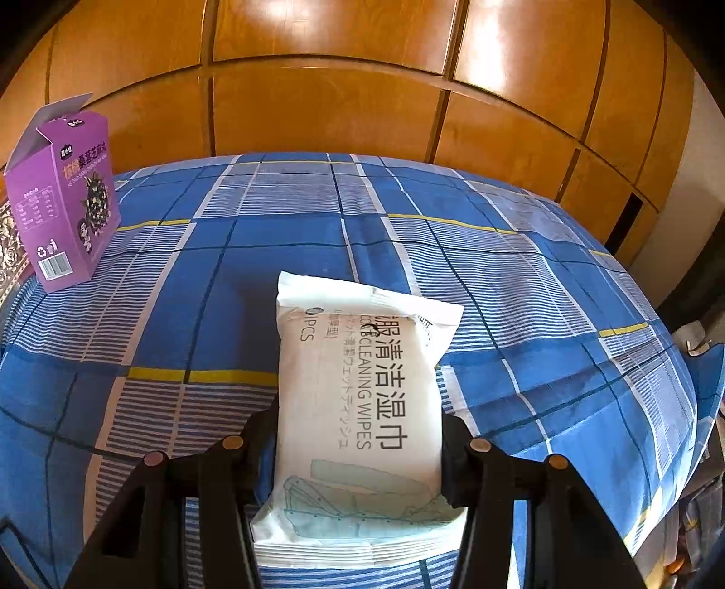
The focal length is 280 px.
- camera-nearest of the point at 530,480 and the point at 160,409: the point at 530,480
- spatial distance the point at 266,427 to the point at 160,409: 63 millimeters
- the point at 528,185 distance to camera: 490 millimeters
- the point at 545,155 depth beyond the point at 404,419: 349 millimeters
